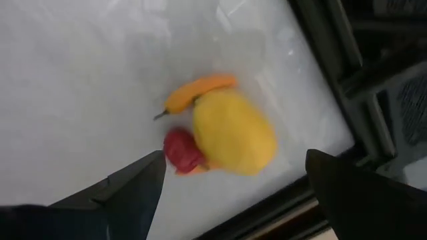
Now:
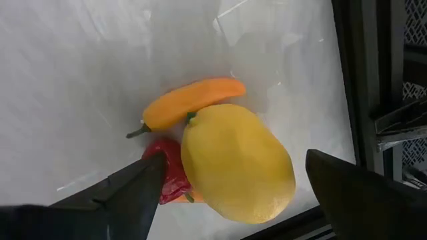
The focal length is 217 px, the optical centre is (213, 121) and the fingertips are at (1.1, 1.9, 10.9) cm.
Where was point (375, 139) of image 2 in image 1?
[347, 97]
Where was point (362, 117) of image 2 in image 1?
[335, 85]
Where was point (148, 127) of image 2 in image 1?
[168, 111]
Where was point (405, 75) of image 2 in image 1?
[362, 46]
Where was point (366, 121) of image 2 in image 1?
[337, 86]
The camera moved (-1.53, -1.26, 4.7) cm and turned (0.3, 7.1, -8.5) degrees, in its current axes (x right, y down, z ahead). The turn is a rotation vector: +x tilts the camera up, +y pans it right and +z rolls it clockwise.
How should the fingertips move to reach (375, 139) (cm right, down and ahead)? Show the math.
In image 1: (347, 97)
Lens distortion: small
With the camera's turn undone = (347, 97) rotated by (-0.3, -7.1, 8.5) degrees = (314, 117)
Parallax in x = 314 − 375 = -61 px
Pixels from centre = 314 − 213 = 101 px
Depth = (focal length × move right − pixels from centre × move ahead) / parallax = (217 × (-1.53) − 101 × 4.7) / (-61) = (-332.01 − 474.7) / (-61) = -806.71 / (-61) = 13.2 cm
Right of the camera = (x − centre x) × depth / focal length = (375 − 213) × 13.2 / 217 = 9.9 cm
Down from the camera = (y − centre y) × depth / focal length = (139 − 121) × 13.2 / 217 = 1.1 cm
Offset = (right, down, depth) − fingertips = (9.9, 1.1, 13.2) − (1.1, 1.9, 10.9) = (8.8, -0.8, 2.3) cm
Between the fingers? no
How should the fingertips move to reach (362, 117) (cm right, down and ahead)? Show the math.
In image 1: (335, 85)
Lens distortion: small
With the camera's turn undone = (335, 85) rotated by (-0.3, -7.1, 8.5) degrees = (305, 104)
Parallax in x = 305 − 362 = -57 px
Pixels from centre = 305 − 213 = 92 px
Depth = (focal length × move right − pixels from centre × move ahead) / parallax = (217 × (-1.53) − 92 × 4.7) / (-57) = (-332.01 − 432.4) / (-57) = -764.41 / (-57) = 13.4 cm
Right of the camera = (x − centre x) × depth / focal length = (362 − 213) × 13.4 / 217 = 9.2 cm
Down from the camera = (y − centre y) × depth / focal length = (117 − 121) × 13.4 / 217 = -0.2 cm
Offset = (right, down, depth) − fingertips = (9.2, -0.2, 13.4) − (1.1, 1.9, 10.9) = (8.1, -2.1, 2.5) cm
Between the fingers? no
